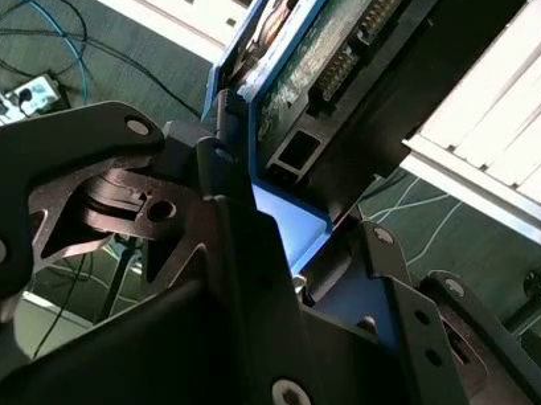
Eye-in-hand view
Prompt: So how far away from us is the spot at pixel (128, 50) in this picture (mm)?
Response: 1310mm

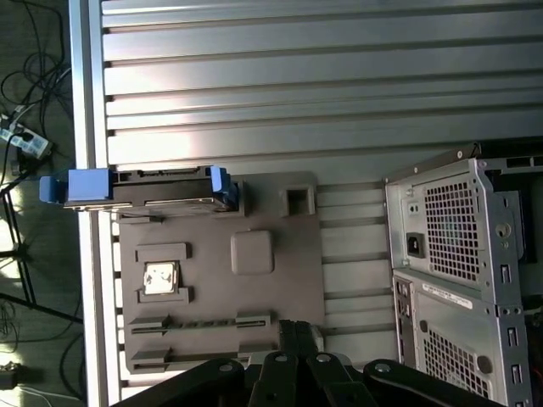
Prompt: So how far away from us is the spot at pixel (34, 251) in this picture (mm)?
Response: 1181mm

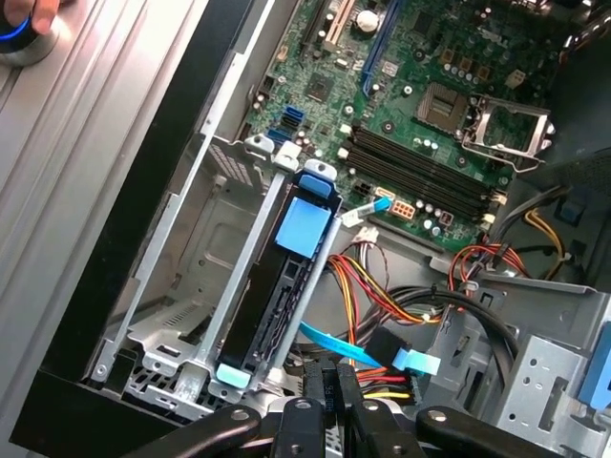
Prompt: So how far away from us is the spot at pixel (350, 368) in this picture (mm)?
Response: 144mm

